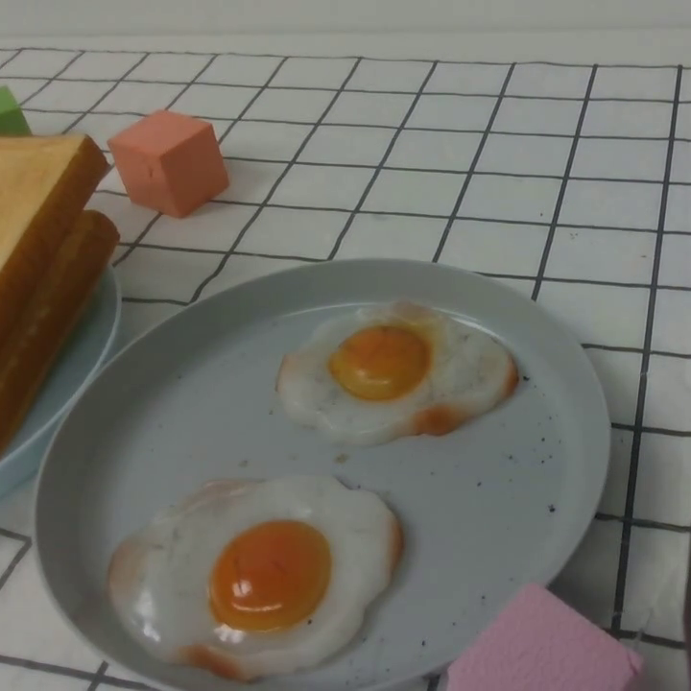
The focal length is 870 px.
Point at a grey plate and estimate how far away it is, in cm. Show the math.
Position in the image: (511, 461)
Edges: (39, 475), (606, 475)
Size in pixels = 606 - 39 = 567 px
Actual size: about 18.1 cm
Distance = focal length * actual size / size in pixels = 870 * 18.1 / 567 = 27.8 cm
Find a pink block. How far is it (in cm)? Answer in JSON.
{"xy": [538, 647], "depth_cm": 21.0}
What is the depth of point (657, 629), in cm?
24.6
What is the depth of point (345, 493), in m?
0.281
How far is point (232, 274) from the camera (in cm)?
38.7
